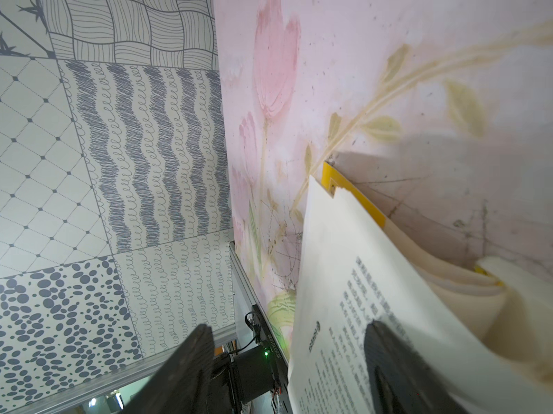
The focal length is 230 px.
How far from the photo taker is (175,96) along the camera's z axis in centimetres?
48.0

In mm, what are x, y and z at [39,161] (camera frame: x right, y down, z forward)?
(-420, -76, 431)

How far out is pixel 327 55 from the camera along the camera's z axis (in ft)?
0.536

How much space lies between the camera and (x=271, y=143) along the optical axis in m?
0.280

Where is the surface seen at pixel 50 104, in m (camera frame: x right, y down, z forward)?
(-0.385, -0.164, 0.411)

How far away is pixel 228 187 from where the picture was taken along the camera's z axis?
597 mm

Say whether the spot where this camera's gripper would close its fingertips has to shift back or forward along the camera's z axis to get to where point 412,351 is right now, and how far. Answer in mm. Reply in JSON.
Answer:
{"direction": "back", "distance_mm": 20}

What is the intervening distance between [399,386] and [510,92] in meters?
0.101

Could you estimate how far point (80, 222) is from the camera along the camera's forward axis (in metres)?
0.490

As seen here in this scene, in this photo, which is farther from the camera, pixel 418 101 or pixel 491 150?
pixel 418 101

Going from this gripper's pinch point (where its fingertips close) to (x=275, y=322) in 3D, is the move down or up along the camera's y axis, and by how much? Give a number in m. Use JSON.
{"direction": "down", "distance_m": 0.123}

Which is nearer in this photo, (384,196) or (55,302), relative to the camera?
(384,196)

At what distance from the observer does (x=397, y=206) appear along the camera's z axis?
130 mm

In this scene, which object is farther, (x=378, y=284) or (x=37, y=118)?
(x=37, y=118)

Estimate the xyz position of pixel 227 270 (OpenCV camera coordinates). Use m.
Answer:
(-0.140, 0.171, 0.683)

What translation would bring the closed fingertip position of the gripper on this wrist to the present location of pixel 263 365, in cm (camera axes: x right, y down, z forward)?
(-2.6, 19.3, 29.0)

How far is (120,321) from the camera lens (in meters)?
0.604

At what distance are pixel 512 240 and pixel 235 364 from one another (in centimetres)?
40.1

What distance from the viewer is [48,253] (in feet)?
1.597

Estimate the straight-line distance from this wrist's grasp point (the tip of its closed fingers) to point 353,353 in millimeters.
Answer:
38

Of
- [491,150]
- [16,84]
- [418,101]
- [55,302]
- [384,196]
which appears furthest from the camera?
[55,302]

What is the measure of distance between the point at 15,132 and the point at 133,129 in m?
0.169

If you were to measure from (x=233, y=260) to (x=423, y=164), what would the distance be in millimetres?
573

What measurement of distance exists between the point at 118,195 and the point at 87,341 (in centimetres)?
35.8

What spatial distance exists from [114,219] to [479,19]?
610 millimetres

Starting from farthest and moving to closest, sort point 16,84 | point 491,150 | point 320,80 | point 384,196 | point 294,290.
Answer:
point 16,84
point 294,290
point 320,80
point 384,196
point 491,150

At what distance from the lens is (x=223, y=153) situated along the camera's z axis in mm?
561
